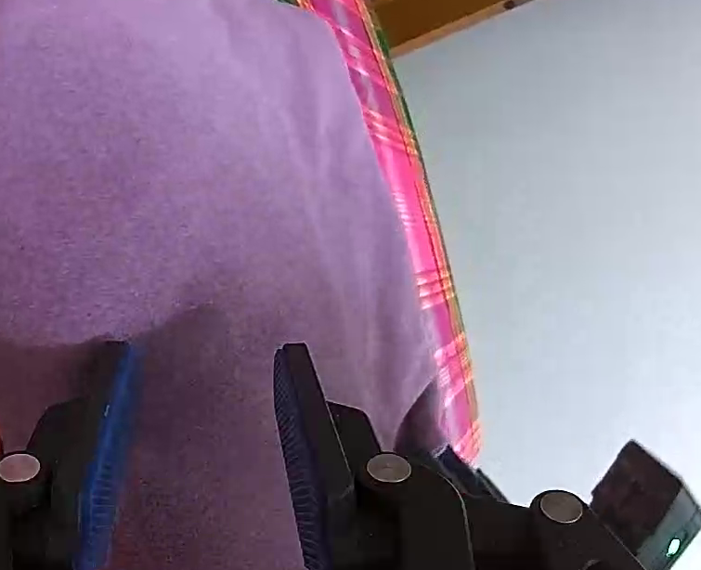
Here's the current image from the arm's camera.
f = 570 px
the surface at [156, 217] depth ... 14.4 cm
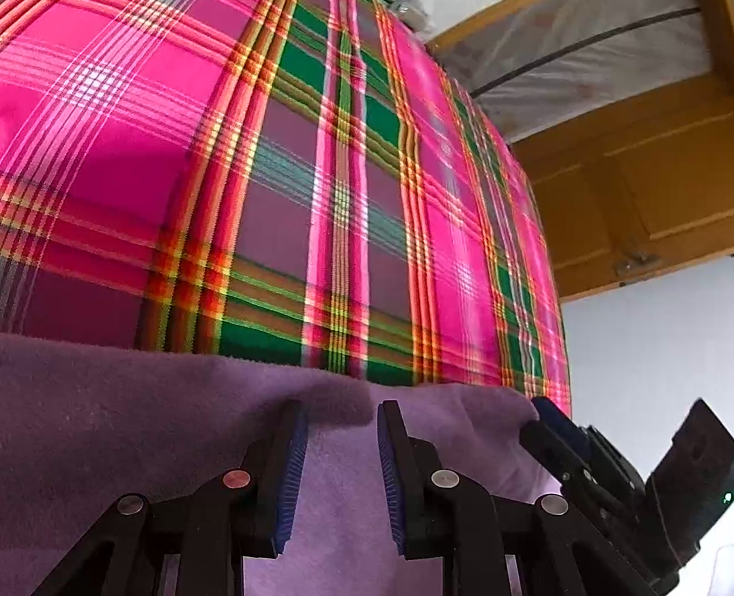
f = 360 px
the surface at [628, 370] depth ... 109.0 cm
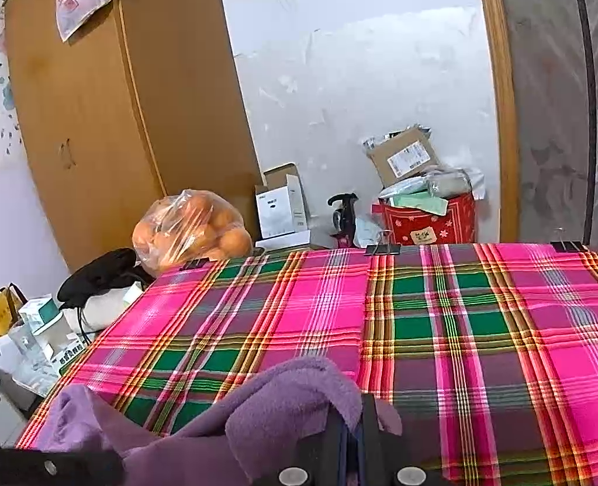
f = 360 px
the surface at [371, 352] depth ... 31.6 cm
